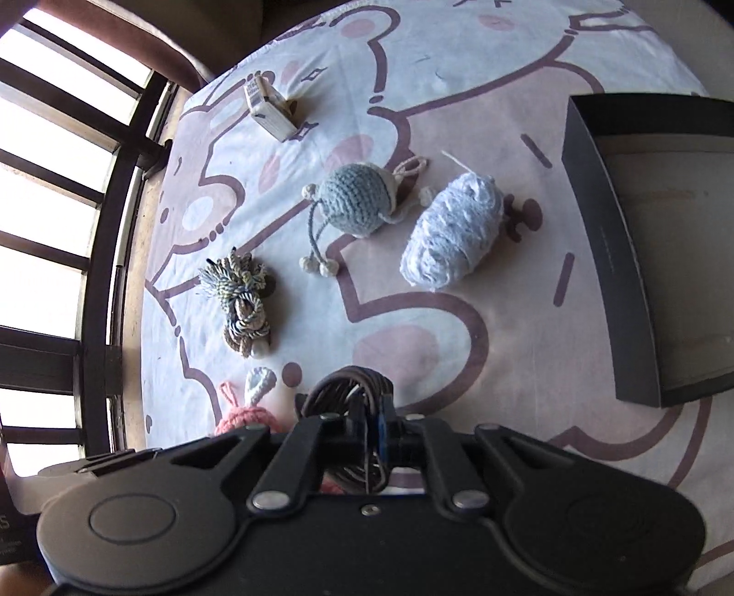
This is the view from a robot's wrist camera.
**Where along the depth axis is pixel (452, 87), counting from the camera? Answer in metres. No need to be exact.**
0.25

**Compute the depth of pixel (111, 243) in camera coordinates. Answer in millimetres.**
443

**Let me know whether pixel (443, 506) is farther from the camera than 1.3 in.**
Yes.

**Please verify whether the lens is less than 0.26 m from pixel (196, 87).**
No.

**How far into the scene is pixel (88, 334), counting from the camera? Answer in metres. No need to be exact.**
0.39

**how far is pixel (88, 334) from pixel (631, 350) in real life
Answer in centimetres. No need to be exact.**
62

